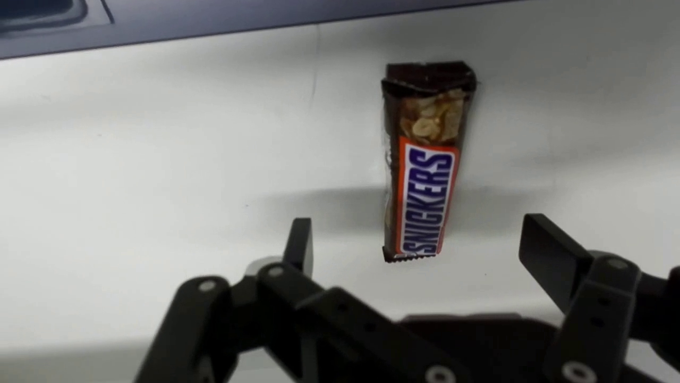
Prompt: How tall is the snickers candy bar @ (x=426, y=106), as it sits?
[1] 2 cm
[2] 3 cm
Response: 1

